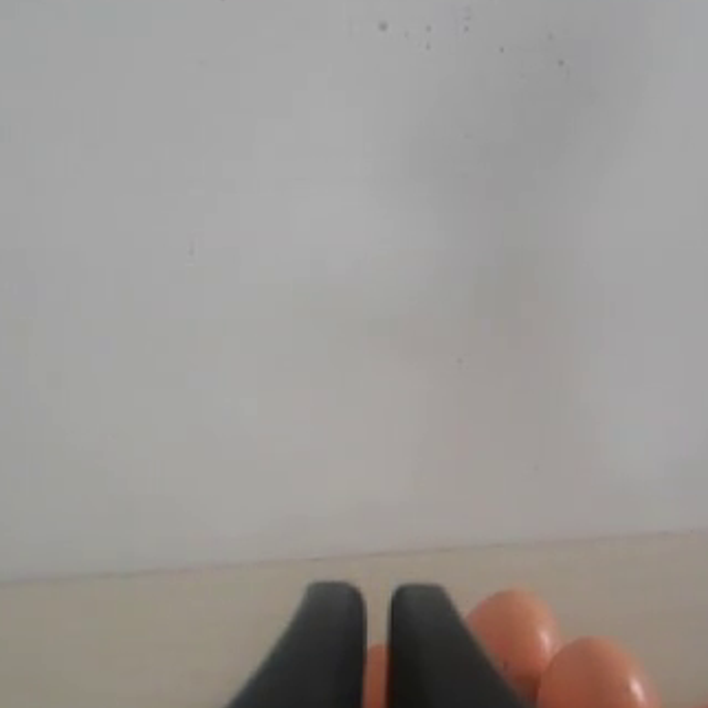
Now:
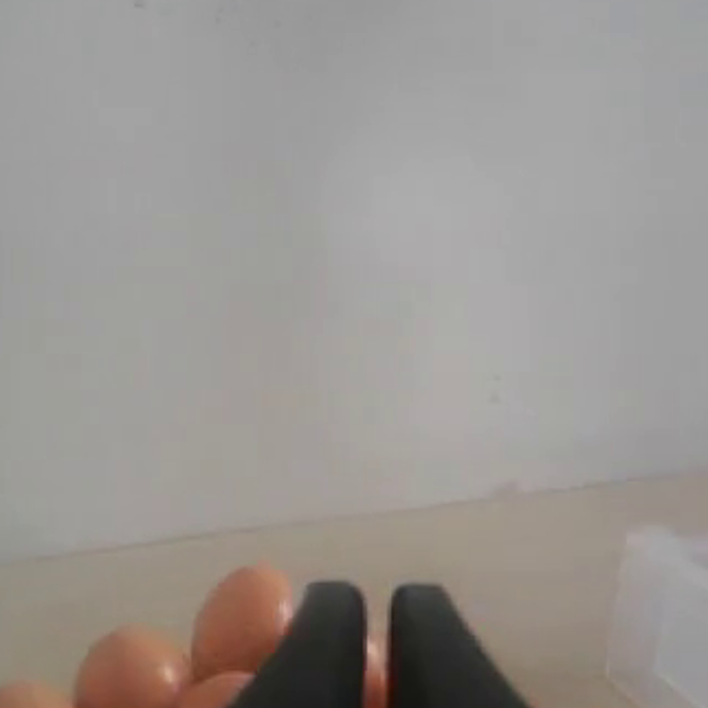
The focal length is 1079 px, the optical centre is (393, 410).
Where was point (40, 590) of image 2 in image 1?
[279, 596]
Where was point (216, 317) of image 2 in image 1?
[452, 337]
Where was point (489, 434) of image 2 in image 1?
out of view
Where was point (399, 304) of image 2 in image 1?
[635, 326]
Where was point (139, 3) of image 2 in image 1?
[394, 33]
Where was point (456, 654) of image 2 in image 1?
on the gripper
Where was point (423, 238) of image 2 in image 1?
[663, 259]
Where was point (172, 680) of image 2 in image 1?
hidden
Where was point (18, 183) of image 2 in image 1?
[275, 209]
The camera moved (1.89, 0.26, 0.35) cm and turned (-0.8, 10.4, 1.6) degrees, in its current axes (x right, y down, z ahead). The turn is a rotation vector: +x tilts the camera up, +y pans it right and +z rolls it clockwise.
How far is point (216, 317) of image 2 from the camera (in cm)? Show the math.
In image 1: (452, 337)
Lens distortion: small
Corrected for the turn = (452, 337) rotated by (0.8, -10.4, -1.6) degrees = (253, 322)
Shift in x = 253 − 216 = 37 px
Pixels from centre = 253 − 393 = -140 px
Depth = (focal length × move right − pixels from centre × move ahead) / shift = (1079 × 1.89 − (-140) × 0.35) / 37 = (2039.31 − (-49)) / 37 = 2088.31 / 37 = 56.4 cm
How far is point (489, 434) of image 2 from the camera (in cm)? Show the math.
In image 1: out of view, so can't triangulate
Depth ≈ 65.6 cm
